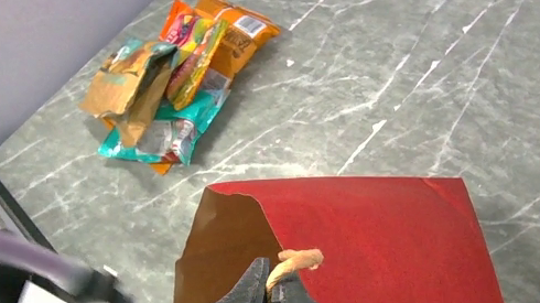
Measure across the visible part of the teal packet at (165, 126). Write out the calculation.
True size ≈ 7.6 cm
Edge pixels: (159, 108), (176, 161)
Apparent size = √((176 - 159)² + (161 - 108)²) = 56 px
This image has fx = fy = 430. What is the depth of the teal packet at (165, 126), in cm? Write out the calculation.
Distance = focal length · true size / apparent size = 430 · 7.6 / 56 = 58.4 cm
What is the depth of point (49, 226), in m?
0.64
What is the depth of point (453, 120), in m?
0.55
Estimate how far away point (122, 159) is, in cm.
64.3
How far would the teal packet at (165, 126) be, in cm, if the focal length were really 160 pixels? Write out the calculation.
Distance = focal length · true size / apparent size = 160 · 7.6 / 56 = 21.7 cm
